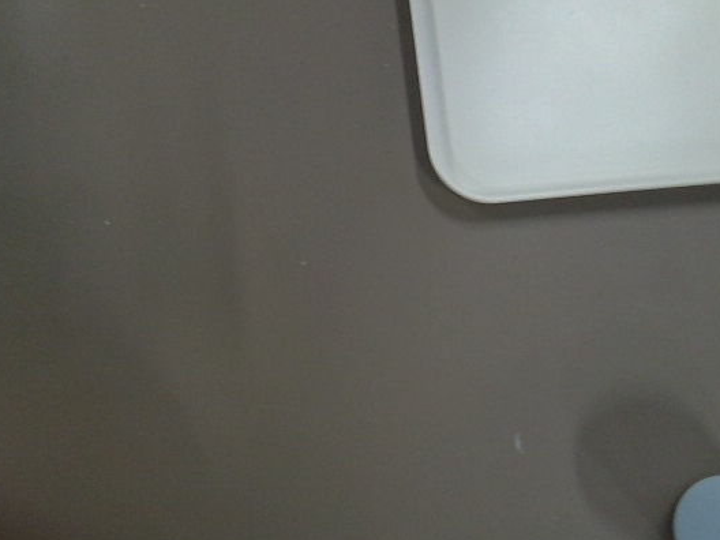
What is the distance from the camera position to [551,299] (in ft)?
1.18

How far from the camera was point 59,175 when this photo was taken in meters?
0.36

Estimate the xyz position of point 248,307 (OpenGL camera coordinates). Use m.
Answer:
(-0.062, -0.021, -0.354)

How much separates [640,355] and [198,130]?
0.28 metres

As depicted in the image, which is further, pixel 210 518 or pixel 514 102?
pixel 514 102

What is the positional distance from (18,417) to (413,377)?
0.22 m

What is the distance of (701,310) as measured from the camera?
35.9cm

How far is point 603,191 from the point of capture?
359 millimetres

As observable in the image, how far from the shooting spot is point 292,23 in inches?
15.08

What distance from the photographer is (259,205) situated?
1.196 ft

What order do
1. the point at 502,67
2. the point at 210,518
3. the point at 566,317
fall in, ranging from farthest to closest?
the point at 502,67, the point at 566,317, the point at 210,518

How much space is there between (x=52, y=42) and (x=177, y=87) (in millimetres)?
80

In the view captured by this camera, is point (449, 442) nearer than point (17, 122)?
Yes

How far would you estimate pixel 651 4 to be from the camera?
38.9cm

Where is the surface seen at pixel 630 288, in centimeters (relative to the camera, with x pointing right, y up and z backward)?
(15.3, -1.1, -36.0)

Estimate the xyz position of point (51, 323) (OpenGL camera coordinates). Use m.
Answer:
(-0.172, -0.030, -0.351)

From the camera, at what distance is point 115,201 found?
363mm

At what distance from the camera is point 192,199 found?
0.36 metres

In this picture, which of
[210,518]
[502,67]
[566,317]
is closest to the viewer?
[210,518]

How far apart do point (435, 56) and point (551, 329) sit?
0.565 ft

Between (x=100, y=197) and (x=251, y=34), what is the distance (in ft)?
0.43

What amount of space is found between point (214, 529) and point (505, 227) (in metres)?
0.23
